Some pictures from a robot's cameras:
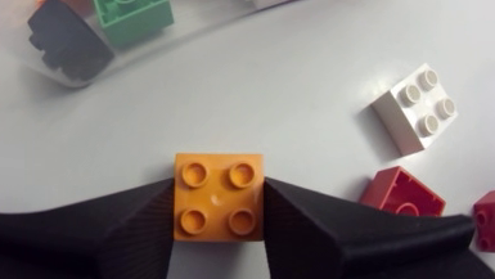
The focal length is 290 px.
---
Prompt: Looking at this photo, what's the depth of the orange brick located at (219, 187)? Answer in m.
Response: 0.101 m.

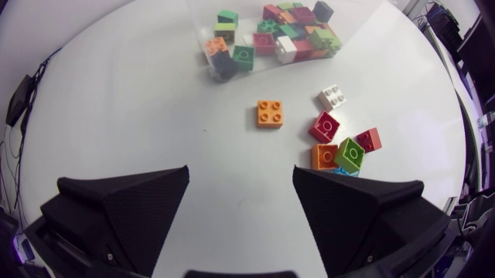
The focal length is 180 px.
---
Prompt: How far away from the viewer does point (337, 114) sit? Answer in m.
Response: About 0.239 m from the camera.

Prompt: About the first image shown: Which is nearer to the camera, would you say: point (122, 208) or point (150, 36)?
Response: Point (122, 208), by the look of it.

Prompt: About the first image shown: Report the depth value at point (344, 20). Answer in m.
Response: It's 0.143 m away.

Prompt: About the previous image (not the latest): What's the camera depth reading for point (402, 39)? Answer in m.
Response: 0.145 m or so.

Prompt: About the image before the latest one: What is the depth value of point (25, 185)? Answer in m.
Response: I'd estimate 0.112 m.

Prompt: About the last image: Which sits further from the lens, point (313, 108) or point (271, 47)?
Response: Point (313, 108) is farther.

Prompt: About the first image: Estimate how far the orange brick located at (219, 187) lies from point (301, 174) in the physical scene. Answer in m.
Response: Roughly 0.040 m.

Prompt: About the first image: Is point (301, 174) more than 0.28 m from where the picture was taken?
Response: No.

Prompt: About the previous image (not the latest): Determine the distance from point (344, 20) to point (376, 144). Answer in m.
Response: I'd say 0.068 m.

